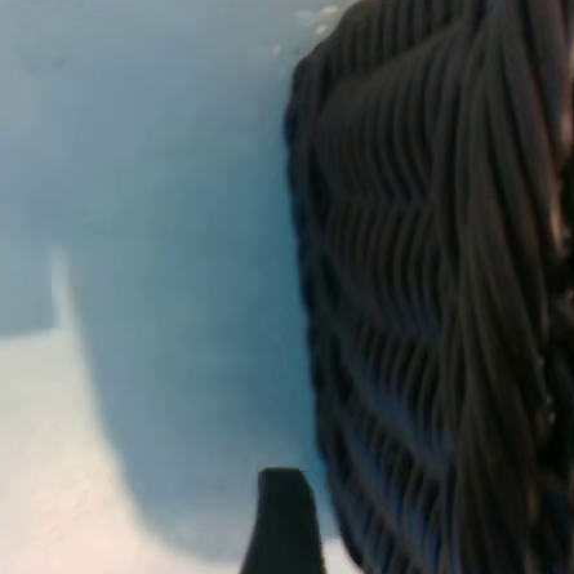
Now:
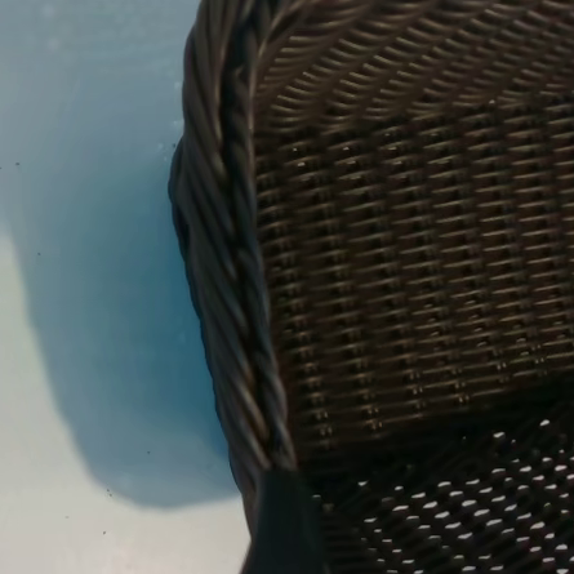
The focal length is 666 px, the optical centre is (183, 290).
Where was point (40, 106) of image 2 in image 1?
out of view
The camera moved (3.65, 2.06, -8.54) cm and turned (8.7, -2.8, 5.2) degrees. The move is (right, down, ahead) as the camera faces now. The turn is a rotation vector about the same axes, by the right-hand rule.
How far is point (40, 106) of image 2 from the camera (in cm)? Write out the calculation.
In image 1: out of view, so can't triangulate
Estimated depth ≈ 21.4 cm
